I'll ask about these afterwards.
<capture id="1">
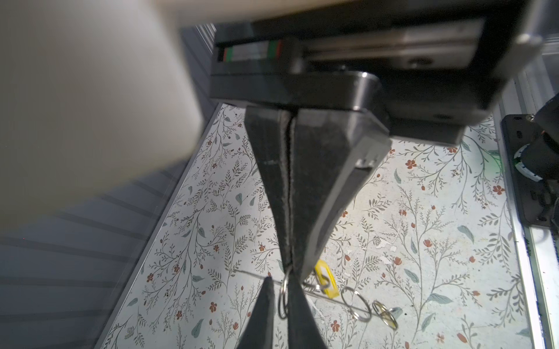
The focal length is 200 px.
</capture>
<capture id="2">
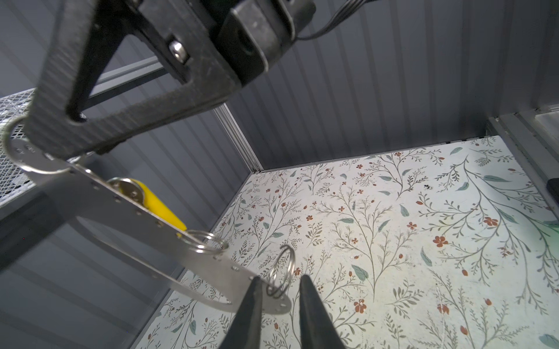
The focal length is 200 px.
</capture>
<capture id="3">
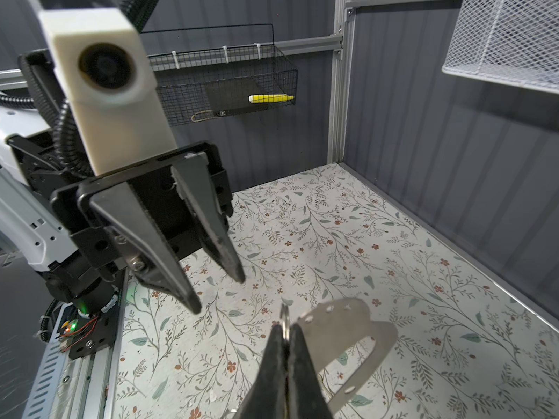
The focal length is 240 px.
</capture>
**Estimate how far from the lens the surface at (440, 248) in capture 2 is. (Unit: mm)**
Approximately 311 mm

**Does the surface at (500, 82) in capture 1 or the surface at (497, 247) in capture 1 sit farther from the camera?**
The surface at (497, 247) in capture 1

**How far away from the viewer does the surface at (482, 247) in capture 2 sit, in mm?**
Approximately 288 mm

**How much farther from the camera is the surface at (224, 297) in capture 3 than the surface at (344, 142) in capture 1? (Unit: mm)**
447 mm

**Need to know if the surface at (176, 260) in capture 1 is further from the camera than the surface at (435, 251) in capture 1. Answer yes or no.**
Yes

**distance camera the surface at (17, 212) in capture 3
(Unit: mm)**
Approximately 358 mm

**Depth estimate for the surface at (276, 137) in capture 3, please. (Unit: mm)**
Approximately 818 mm

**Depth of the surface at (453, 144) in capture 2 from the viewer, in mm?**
Approximately 452 mm

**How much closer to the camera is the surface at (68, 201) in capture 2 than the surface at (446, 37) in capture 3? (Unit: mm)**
374 mm

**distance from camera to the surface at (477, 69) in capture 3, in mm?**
Approximately 326 mm

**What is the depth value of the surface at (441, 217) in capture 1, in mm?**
Approximately 338 mm

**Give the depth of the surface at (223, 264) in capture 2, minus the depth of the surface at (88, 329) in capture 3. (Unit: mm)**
-364 mm

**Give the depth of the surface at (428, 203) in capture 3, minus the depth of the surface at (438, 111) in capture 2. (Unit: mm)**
128 mm

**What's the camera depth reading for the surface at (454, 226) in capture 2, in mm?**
Approximately 326 mm

